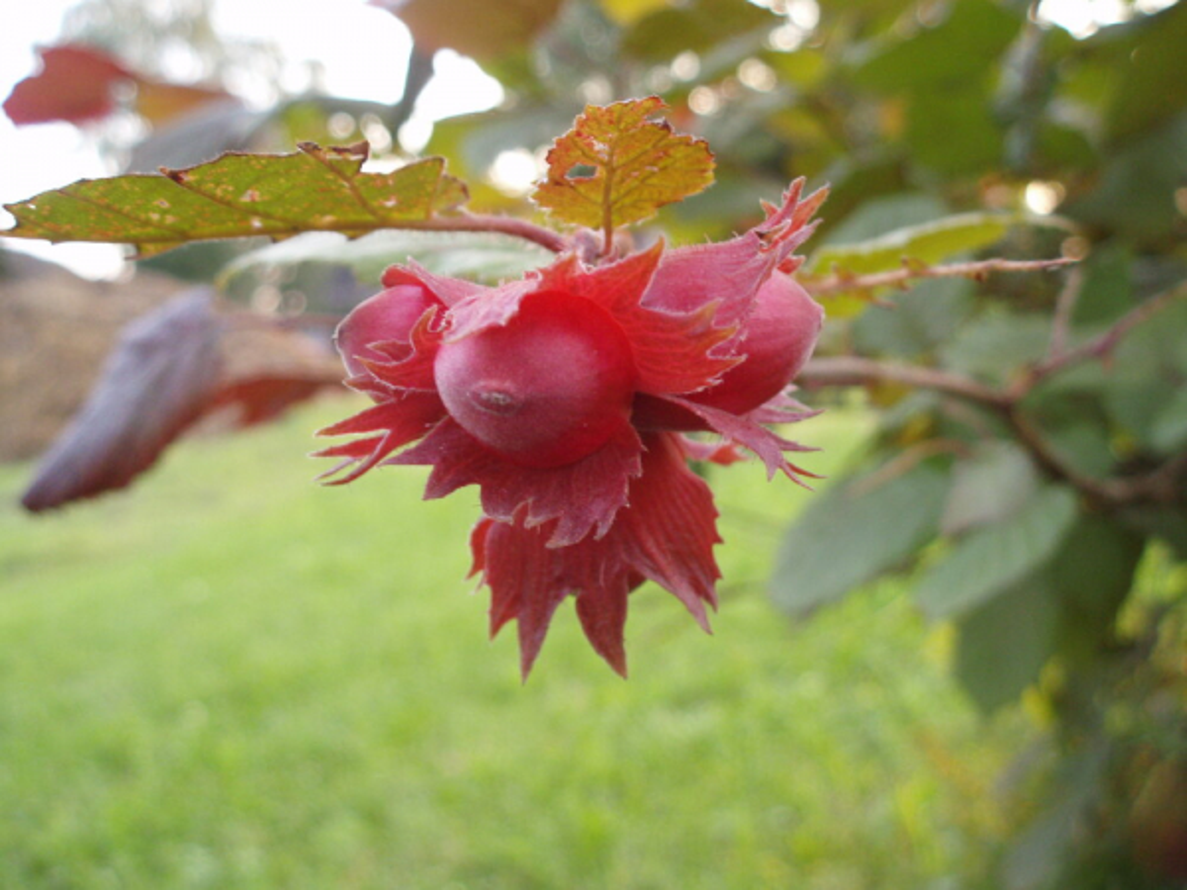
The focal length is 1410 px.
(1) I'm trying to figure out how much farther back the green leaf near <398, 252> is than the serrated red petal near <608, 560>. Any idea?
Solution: 3.1 cm
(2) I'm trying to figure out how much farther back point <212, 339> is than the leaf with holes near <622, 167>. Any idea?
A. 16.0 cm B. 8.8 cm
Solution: B.
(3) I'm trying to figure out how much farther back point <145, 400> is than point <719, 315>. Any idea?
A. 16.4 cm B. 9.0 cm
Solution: B.
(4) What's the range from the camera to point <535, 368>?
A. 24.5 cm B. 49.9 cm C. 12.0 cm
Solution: C.
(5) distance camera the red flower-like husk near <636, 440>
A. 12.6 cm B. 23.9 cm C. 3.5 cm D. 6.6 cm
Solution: A.
